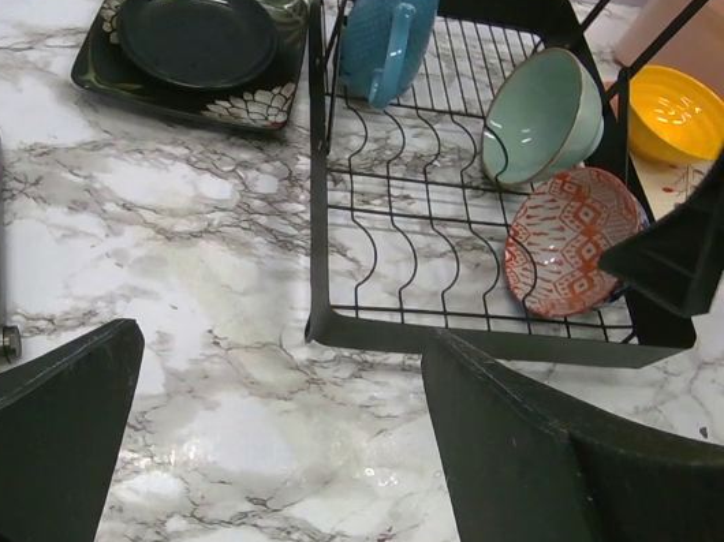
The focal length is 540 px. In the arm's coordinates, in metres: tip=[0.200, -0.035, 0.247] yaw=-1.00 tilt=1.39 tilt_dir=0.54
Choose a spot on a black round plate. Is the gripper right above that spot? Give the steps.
Black round plate: pixel (194, 33)
Spot straight below the gripper: (217, 477)
Gap right in the image ≈ -0.050 m
Gap up in the image ≈ 0.394 m
Image right, in the arm's axes = (cos(yaw), sin(yaw)) = (cos(-1.00), sin(-1.00)) = (0.540, -0.841)
Image up, in the arm's axes = (-sin(yaw), cos(yaw)) = (0.841, 0.540)
Move = gap right × image right + gap up × image up = -0.050 × (0.540, -0.841) + 0.394 × (0.841, 0.540) = (0.304, 0.255) m
New position = tip + move = (0.200, -0.035) + (0.304, 0.255) = (0.504, 0.220) m
Length of the move = √(0.304² + 0.255²) = 0.397 m
Lined up (within 0.02 m)? 0.397 ≥ 0.02, so no
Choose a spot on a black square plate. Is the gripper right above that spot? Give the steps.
Black square plate: pixel (99, 67)
Spot straight below the gripper: (217, 477)
Gap right in the image ≈ -0.129 m
Gap up in the image ≈ 0.335 m
Image right, in the arm's axes = (cos(yaw), sin(yaw)) = (cos(-1.00), sin(-1.00)) = (0.540, -0.841)
Image up, in the arm's axes = (-sin(yaw), cos(yaw)) = (0.841, 0.540)
Move = gap right × image right + gap up × image up = -0.129 × (0.540, -0.841) + 0.335 × (0.841, 0.540) = (0.212, 0.289) m
New position = tip + move = (0.200, -0.035) + (0.212, 0.289) = (0.412, 0.254) m
Length of the move = √(0.212² + 0.289²) = 0.358 m
Lined up (within 0.02 m)? 0.358 ≥ 0.02, so no
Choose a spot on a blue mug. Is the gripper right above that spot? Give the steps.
Blue mug: pixel (390, 26)
Spot straight below the gripper: (217, 477)
Gap right in the image ≈ 0.112 m
Gap up in the image ≈ 0.337 m
Image right, in the arm's axes = (cos(yaw), sin(yaw)) = (cos(-1.00), sin(-1.00)) = (0.540, -0.841)
Image up, in the arm's axes = (-sin(yaw), cos(yaw)) = (0.841, 0.540)
Move = gap right × image right + gap up × image up = 0.112 × (0.540, -0.841) + 0.337 × (0.841, 0.540) = (0.344, 0.088) m
New position = tip + move = (0.200, -0.035) + (0.344, 0.088) = (0.544, 0.053) m
Length of the move = √(0.344² + 0.088²) = 0.355 m
Lined up (within 0.02 m)? 0.355 ≥ 0.02, so no
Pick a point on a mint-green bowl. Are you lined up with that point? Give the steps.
Mint-green bowl: pixel (547, 113)
Spot straight below the gripper: (217, 477)
Gap right in the image ≈ 0.267 m
Gap up in the image ≈ 0.301 m
Image right, in the arm's axes = (cos(yaw), sin(yaw)) = (cos(-1.00), sin(-1.00)) = (0.540, -0.841)
Image up, in the arm's axes = (-sin(yaw), cos(yaw)) = (0.841, 0.540)
Move = gap right × image right + gap up × image up = 0.267 × (0.540, -0.841) + 0.301 × (0.841, 0.540) = (0.397, -0.062) m
New position = tip + move = (0.200, -0.035) + (0.397, -0.062) = (0.597, -0.097) m
Length of the move = √(0.397² + (-0.062)²) = 0.402 m
Lined up (within 0.02 m)? 0.402 ≥ 0.02, so no
